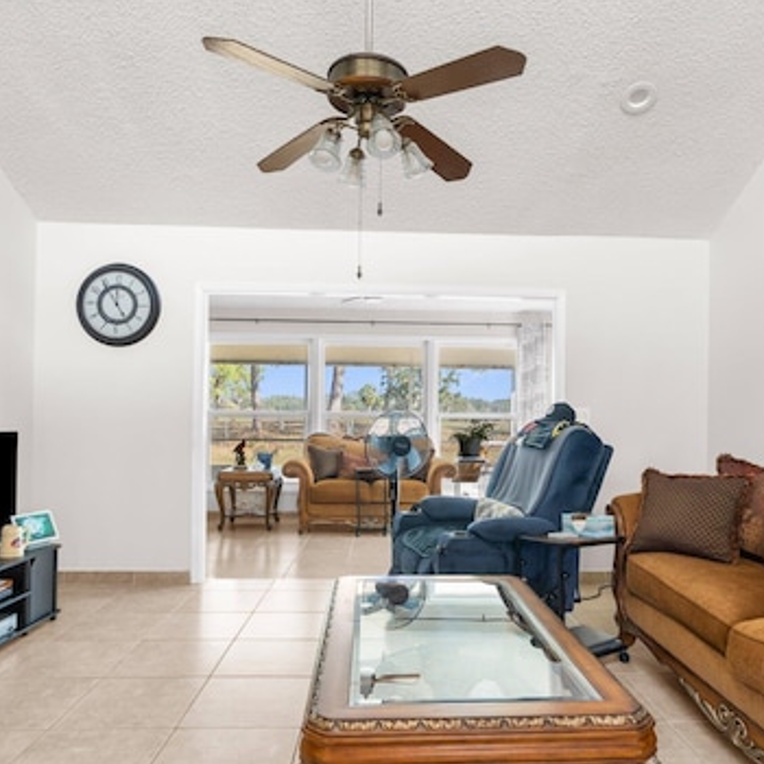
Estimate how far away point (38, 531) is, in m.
3.44
